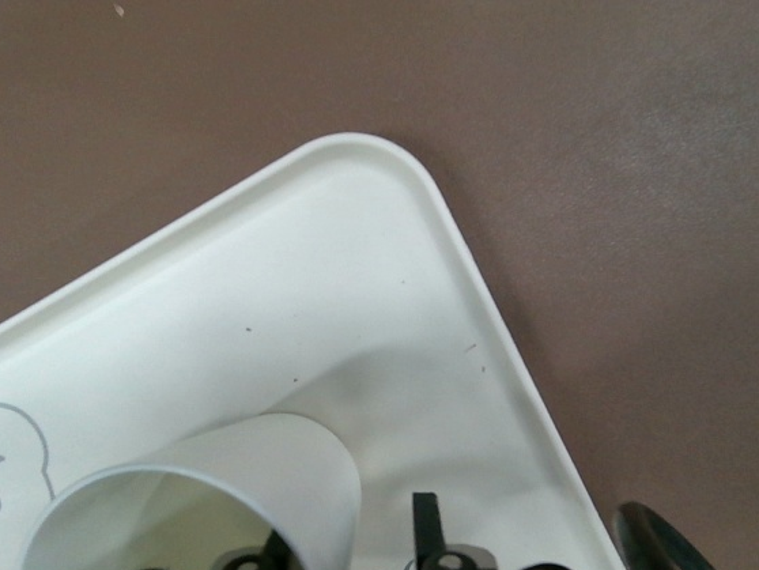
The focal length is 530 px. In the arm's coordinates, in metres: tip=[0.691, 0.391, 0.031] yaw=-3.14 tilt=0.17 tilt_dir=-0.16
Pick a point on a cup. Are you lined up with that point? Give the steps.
Cup: pixel (102, 538)
Going straight down, the gripper lands at: (360, 520)
Gap right in the picture ≈ -0.070 m
Gap up in the picture ≈ 0.001 m
Picture right, in the arm's axes = (cos(yaw), sin(yaw)) = (cos(-3.14), sin(-3.14)) = (-1.000, -0.002)
Picture up, in the arm's axes = (-sin(yaw), cos(yaw)) = (0.002, -1.000)
Move = gap right × picture right + gap up × picture up = -0.070 × (-1.000, -0.002) + 0.001 × (0.002, -1.000) = (0.070, -0.001) m
Target = tip + move = (0.691, 0.391) + (0.070, -0.001) = (0.761, 0.390) m
Distance to move = √(0.070² + (-0.001)²) = 0.070 m
Lined up (within 0.02 m)? 0.070 ≥ 0.02, so no
